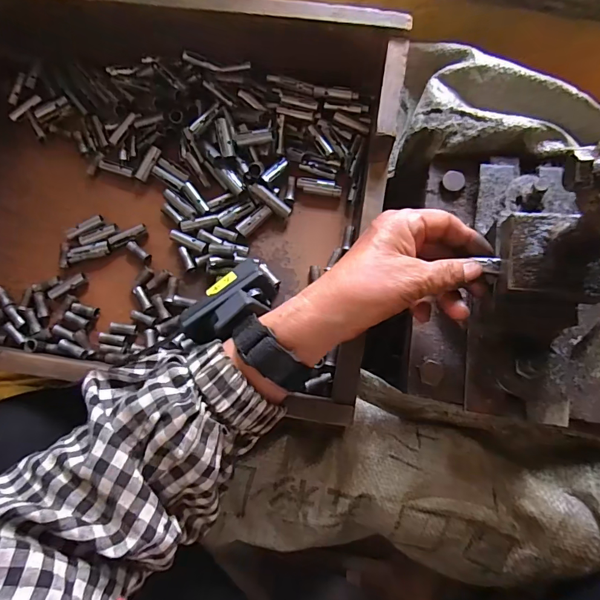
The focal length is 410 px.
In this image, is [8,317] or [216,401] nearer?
[216,401]

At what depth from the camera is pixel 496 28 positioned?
46.0 centimetres

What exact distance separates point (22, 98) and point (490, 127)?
462 millimetres

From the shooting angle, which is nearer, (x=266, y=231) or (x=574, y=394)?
(x=574, y=394)

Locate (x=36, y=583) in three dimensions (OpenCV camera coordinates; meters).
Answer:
(-0.129, 0.139, 0.203)

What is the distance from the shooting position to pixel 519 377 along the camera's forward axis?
310 mm

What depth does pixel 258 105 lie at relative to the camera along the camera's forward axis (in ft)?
1.297

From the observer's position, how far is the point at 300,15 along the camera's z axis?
1.142 feet

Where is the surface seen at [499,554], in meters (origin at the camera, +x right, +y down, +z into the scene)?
(0.165, 0.210, 0.341)

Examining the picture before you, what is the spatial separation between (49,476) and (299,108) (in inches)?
14.30

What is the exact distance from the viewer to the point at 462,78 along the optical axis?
1.207 feet

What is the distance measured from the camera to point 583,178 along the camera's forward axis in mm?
156

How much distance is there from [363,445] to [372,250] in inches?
7.08

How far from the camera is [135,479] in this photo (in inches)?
9.45

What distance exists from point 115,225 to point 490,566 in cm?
45.4

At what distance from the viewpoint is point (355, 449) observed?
35.6cm

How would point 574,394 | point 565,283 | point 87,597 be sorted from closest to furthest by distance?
point 87,597
point 565,283
point 574,394

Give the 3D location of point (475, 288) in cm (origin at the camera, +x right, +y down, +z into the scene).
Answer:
(12.9, -0.9, 30.4)

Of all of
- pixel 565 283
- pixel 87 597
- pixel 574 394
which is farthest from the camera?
pixel 574 394

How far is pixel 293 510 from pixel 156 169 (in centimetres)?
34.4

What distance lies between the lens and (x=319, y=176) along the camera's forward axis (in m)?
0.402

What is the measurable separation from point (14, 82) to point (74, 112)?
0.241ft

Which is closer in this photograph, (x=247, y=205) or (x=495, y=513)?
(x=495, y=513)
